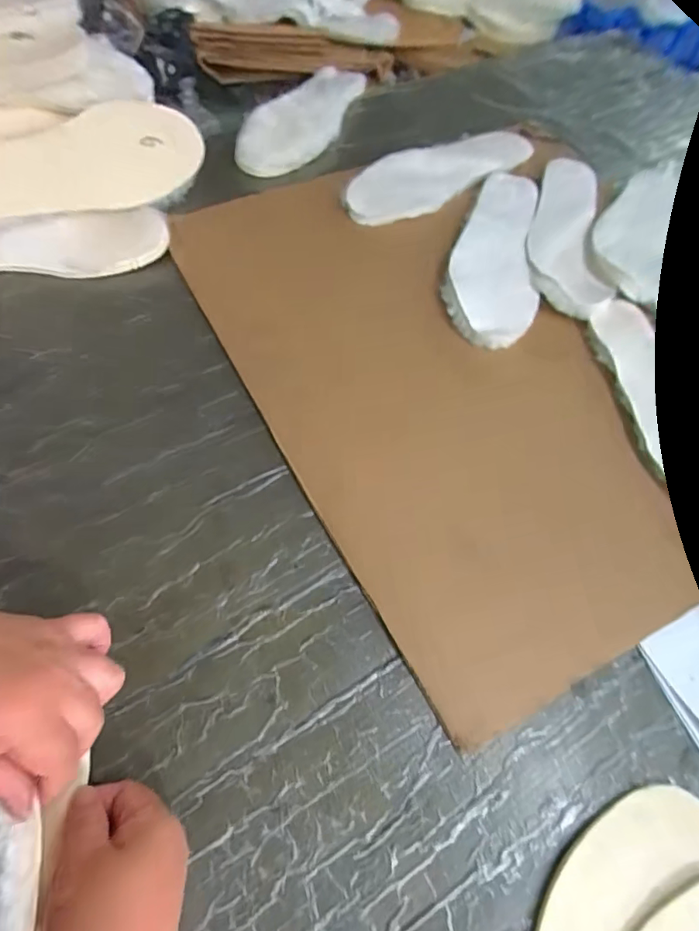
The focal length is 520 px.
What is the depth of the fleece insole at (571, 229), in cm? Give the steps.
Edge pixels: (553, 160), (579, 320)
Real size: about 18.4 cm
Size in the image = sqrt((579 - 553)^2 + (320 - 160)^2) = 162 px
Depth = focal length * real size / size in the image = 520 * 18.4 / 162 = 59.1 cm
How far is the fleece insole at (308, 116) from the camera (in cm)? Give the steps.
Edge pixels: (234, 159), (366, 83)
Real size: about 19.5 cm
Size in the image = sqrt((366 - 234)^2 + (159 - 83)^2) = 152 px
Depth = focal length * real size / size in the image = 520 * 19.5 / 152 = 66.7 cm
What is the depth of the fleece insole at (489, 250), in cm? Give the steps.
Edge pixels: (493, 173), (491, 350)
Real size: about 19.4 cm
Size in the image = sqrt((493 - 491)^2 + (350 - 173)^2) = 177 px
Depth = focal length * real size / size in the image = 520 * 19.4 / 177 = 57.0 cm
